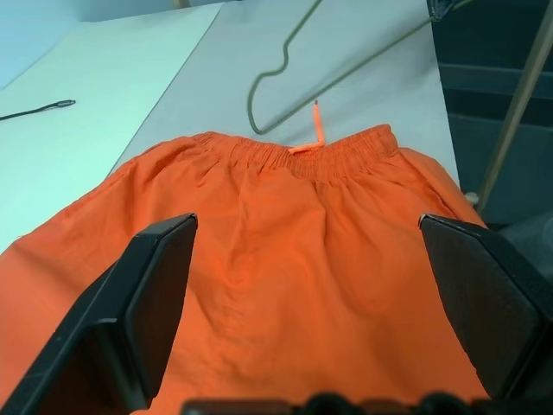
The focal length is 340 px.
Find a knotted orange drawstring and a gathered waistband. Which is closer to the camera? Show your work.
Knotted orange drawstring: pixel (320, 133), depth ≈ 37.2 cm
Gathered waistband: pixel (348, 156), depth ≈ 31.0 cm
Comparison: 31.0 < 37.2
Answer: gathered waistband
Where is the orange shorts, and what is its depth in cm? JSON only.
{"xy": [312, 293], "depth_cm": 24.2}
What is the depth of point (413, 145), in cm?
34.0
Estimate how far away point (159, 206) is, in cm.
31.5
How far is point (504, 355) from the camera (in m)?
0.068
